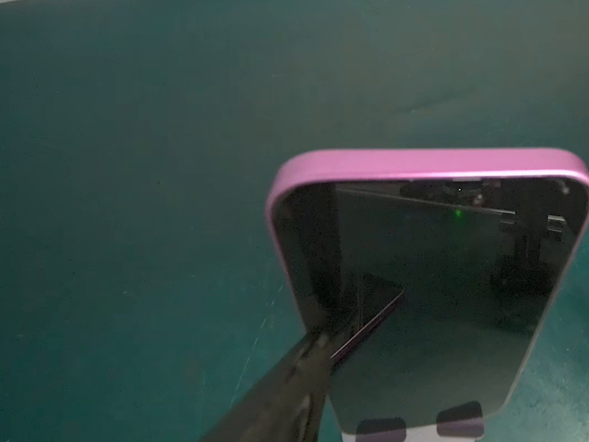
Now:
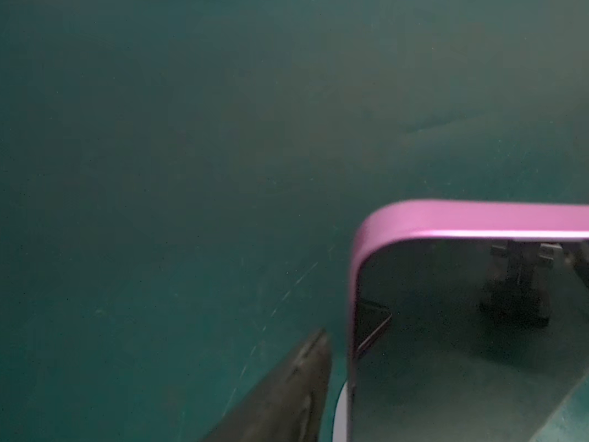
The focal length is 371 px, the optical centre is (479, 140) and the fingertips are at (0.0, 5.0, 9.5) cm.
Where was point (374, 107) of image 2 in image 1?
[367, 92]
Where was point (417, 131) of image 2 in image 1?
[410, 113]
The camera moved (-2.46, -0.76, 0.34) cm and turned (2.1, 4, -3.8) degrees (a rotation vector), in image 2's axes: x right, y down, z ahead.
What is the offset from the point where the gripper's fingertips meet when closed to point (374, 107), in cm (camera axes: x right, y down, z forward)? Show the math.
In image 1: (367, 92)
Lens distortion: small
Without the rotation = (367, 92) rotated by (-2.1, -4, 3.8) degrees = (342, 96)
Shift in x = 342 - 374 = -32 px
Pixels from centre = 342 - 479 = -137 px
Depth = (focal length * move right - pixels from centre * move ahead) / shift = (371 * (-2.46) - (-137) * 0.34) / (-32) = (-912.66 - (-46.58)) / (-32) = -866.08 / (-32) = 27.1 cm
Right of the camera = (x - centre x) * depth / focal length = (374 - 479) * 27.1 / 371 = -7.7 cm
Down from the camera = (y - centre y) * depth / focal length = (107 - 140) * 27.1 / 371 = -2.4 cm
Offset = (right, down, depth) - fingertips = (-7.7, -2.4, 27.1) - (0.0, 5.0, 9.5) = (-7.7, -7.4, 17.6) cm
Would closing now pinch that exact spot? no
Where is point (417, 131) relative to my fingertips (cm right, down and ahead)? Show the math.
In image 1: (410, 113)
Lens distortion: small
Without the rotation = (410, 113) rotated by (-2.1, -4, 3.8) degrees = (385, 121)
Shift in x = 385 - 417 = -32 px
Pixels from centre = 385 - 479 = -94 px
Depth = (focal length * move right - pixels from centre * move ahead) / shift = (371 * (-2.46) - (-94) * 0.34) / (-32) = (-912.66 - (-31.96)) / (-32) = -880.7 / (-32) = 27.5 cm
Right of the camera = (x - centre x) * depth / focal length = (417 - 479) * 27.5 / 371 = -4.6 cm
Down from the camera = (y - centre y) * depth / focal length = (131 - 140) * 27.5 / 371 = -0.7 cm
Offset = (right, down, depth) - fingertips = (-4.6, -0.7, 27.5) - (0.0, 5.0, 9.5) = (-4.6, -5.7, 18.0) cm
Would closing now pinch that exact spot? no
